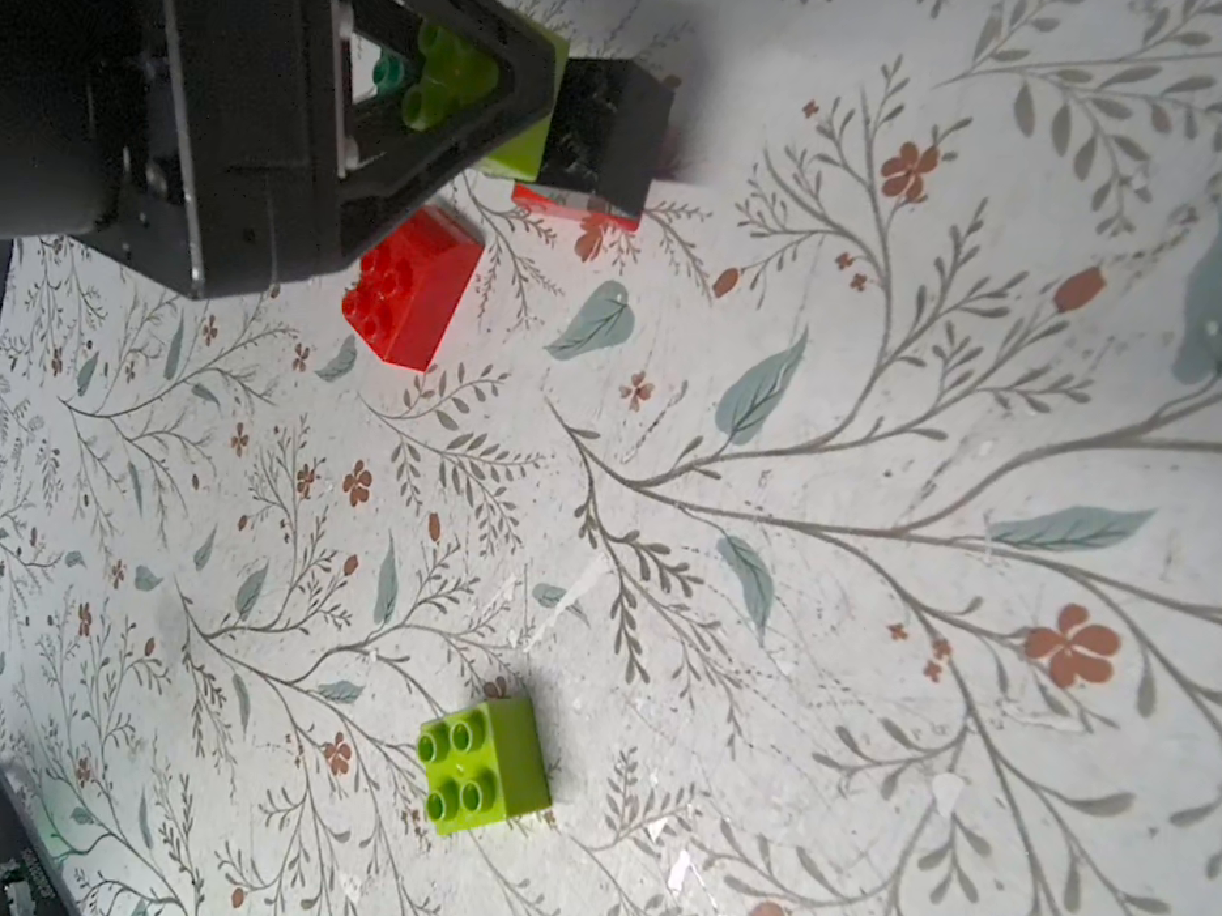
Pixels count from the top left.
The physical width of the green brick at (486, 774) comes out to 1.4 in.
